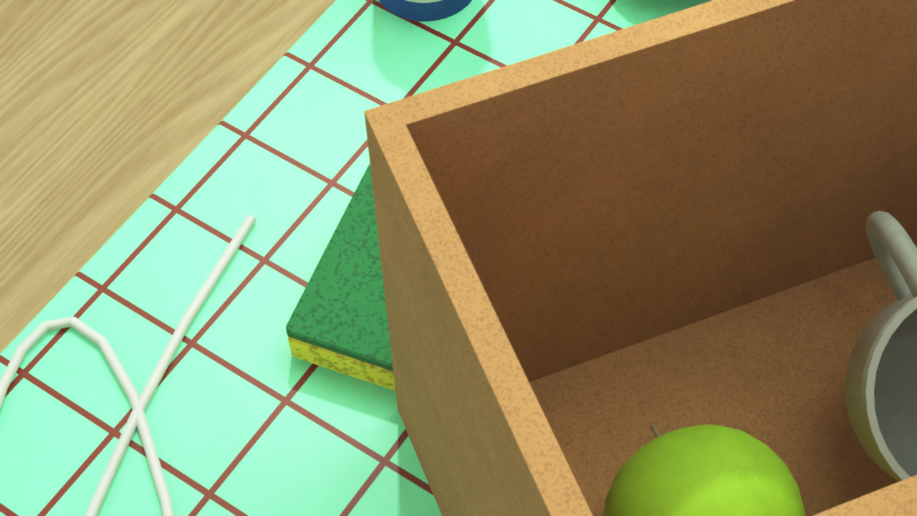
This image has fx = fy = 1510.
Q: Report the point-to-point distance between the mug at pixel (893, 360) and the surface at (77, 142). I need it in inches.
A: About 46.5 inches, straight-line.
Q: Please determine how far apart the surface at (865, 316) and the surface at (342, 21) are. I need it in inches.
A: roughly 12.7 inches
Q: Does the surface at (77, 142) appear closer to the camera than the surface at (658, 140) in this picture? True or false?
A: false
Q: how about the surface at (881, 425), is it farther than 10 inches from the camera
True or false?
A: true
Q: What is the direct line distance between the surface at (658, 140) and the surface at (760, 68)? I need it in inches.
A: I'd say 1.8 inches.
